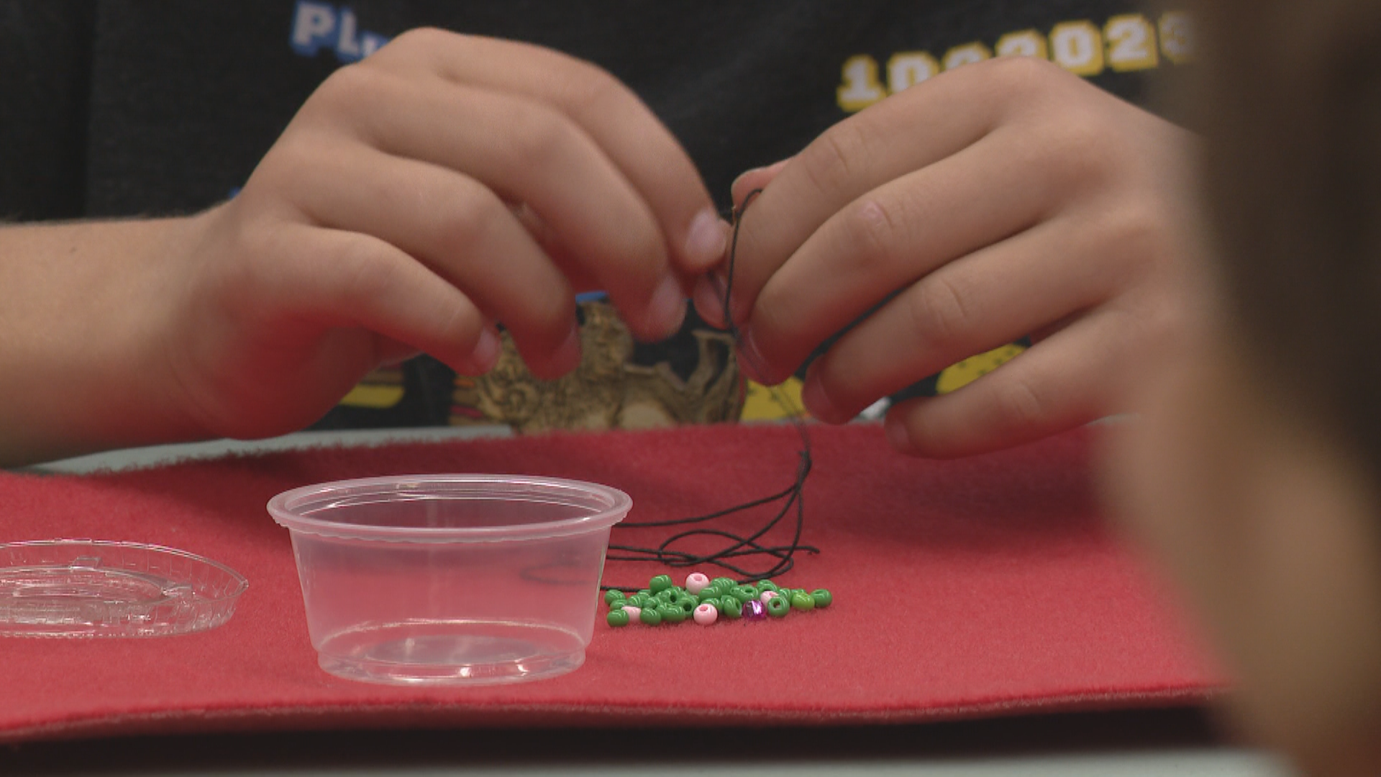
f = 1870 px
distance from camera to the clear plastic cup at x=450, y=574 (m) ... 0.30
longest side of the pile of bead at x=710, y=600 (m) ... 0.04
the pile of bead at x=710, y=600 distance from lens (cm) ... 34
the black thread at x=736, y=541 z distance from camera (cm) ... 39
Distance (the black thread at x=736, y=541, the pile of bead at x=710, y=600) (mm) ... 54
